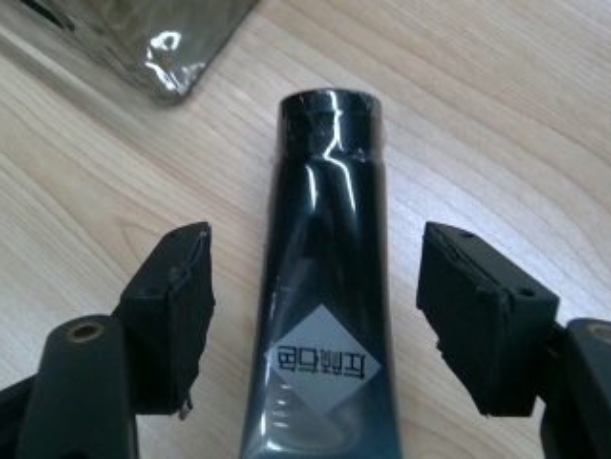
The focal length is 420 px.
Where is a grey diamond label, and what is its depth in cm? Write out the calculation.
Location: (321, 362)
Opposite edges: (293, 332), (351, 393)
Size in pixels = √((351 - 293)² + (393 - 332)²) = 84 px
True size ≈ 2.3 cm
Depth = focal length · true size / size in pixels = 420 · 2.3 / 84 = 11.5 cm
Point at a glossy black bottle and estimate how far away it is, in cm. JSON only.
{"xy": [321, 404], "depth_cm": 11.9}
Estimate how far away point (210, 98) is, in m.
0.182
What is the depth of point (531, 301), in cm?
6.8
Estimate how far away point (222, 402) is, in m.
0.162
